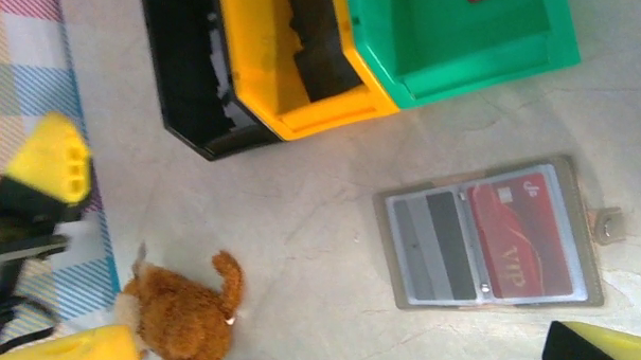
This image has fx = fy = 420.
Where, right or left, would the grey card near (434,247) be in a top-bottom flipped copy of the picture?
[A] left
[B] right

[B]

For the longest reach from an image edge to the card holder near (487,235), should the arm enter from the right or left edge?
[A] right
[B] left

[B]

